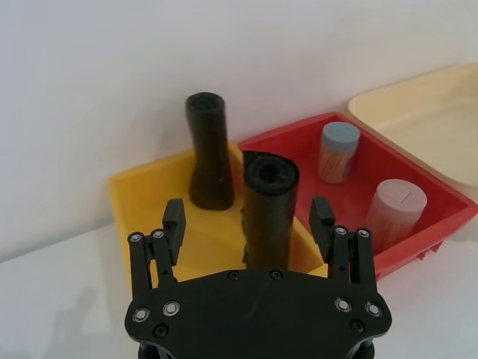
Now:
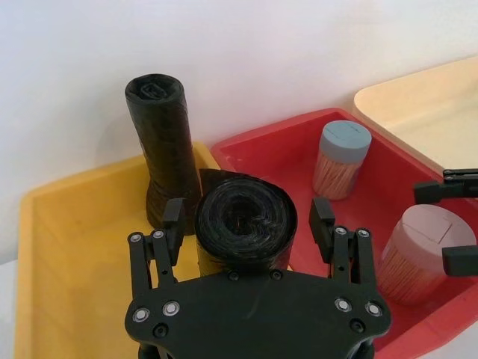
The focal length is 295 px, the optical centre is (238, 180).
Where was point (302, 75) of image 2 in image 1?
[307, 87]
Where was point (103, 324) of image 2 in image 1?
hidden
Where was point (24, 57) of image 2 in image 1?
[123, 84]
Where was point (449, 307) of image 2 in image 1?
[405, 242]
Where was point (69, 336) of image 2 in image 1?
hidden
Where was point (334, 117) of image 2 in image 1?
[333, 119]
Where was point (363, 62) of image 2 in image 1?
[355, 76]
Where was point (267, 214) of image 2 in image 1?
[286, 171]
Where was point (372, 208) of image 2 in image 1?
[363, 189]
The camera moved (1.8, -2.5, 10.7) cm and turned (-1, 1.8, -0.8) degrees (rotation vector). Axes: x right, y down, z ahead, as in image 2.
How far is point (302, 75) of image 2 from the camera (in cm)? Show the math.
Match in image 1: (307, 87)
Lens distortion: small
Corrected for the turn = (307, 87) rotated by (1, -1.8, 0.8) degrees = (299, 83)
Disparity in y = 83 − 75 = 8 px, too small to triangulate
Depth by eye ≈ 34.5 cm
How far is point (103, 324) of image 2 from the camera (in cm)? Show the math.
Match in image 1: hidden, so can't triangulate
Depth by eye ≈ 25.5 cm
